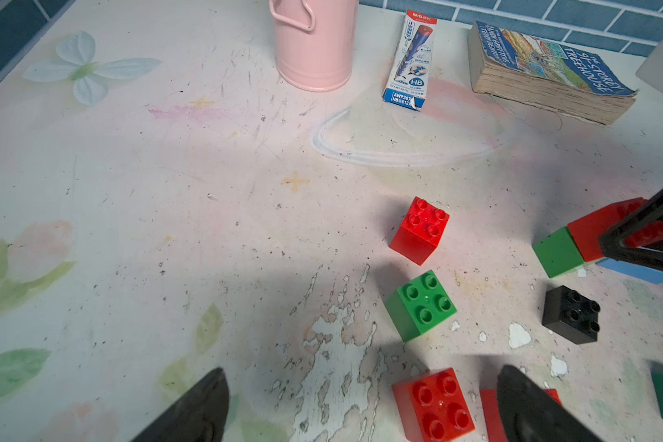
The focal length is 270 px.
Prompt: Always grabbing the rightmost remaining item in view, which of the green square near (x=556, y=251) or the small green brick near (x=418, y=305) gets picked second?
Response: the small green brick

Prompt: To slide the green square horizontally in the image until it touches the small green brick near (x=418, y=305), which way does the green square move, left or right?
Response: left

